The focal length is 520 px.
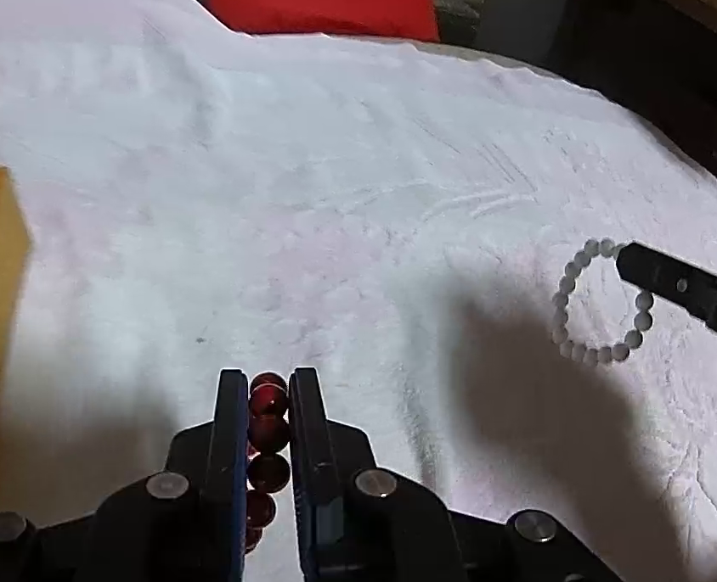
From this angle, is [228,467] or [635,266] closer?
[228,467]

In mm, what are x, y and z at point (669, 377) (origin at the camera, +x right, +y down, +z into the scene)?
(225, 64, 321)

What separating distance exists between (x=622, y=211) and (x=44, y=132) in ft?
1.80

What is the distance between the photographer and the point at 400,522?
0.245 ft

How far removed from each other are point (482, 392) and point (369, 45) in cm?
53.4

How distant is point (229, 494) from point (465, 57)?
0.80 metres

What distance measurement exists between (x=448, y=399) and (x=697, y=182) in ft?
1.74

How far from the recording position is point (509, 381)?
293mm

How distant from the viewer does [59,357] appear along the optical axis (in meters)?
0.24

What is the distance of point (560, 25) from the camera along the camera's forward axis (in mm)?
1086

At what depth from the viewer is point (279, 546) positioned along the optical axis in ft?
0.68

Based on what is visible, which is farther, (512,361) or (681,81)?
(681,81)

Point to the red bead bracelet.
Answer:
(268, 432)

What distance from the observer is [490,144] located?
48.9cm

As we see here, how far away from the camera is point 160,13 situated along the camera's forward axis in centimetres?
52.4

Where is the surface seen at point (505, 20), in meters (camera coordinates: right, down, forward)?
(0.366, -0.605, 1.056)

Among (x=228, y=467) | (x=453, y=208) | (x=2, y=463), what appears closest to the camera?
(x=228, y=467)

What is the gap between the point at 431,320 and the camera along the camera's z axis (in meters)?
0.31
